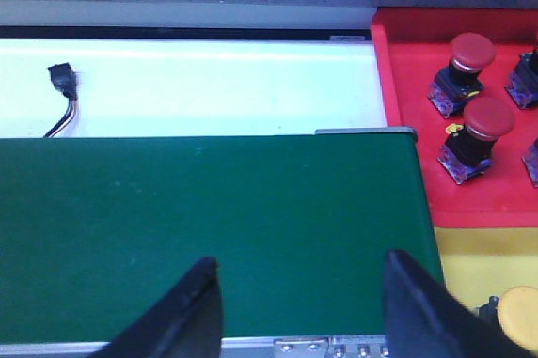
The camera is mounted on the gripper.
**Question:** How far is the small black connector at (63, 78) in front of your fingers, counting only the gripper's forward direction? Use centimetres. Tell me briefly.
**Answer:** Something like 34.4cm.

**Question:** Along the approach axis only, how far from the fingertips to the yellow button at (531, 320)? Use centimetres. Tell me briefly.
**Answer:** Around 12.6cm to go.

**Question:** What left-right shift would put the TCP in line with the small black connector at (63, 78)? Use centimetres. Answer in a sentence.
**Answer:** My estimate is 22.9cm to the left.

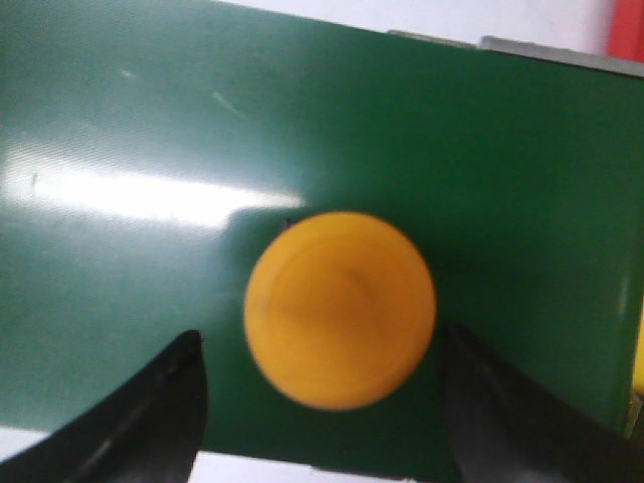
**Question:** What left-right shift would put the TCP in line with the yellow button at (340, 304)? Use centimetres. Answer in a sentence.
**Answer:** My estimate is 0.2cm to the right.

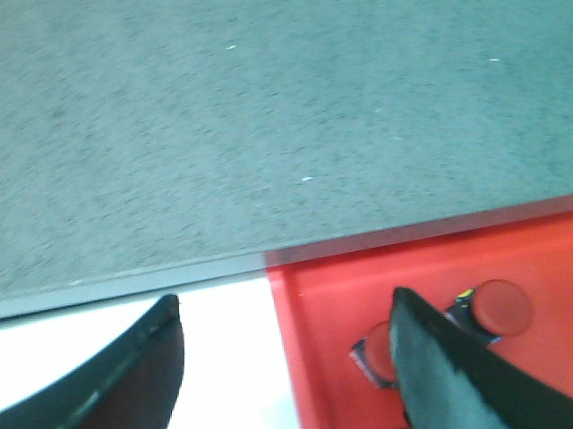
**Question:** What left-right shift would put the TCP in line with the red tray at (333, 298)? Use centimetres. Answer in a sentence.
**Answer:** My estimate is 3.8cm to the right.

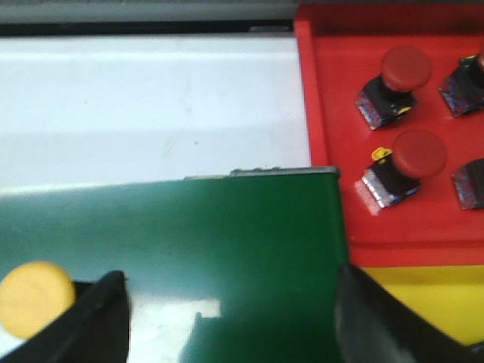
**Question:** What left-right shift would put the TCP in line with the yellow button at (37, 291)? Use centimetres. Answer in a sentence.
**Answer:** My estimate is 10.4cm to the left.

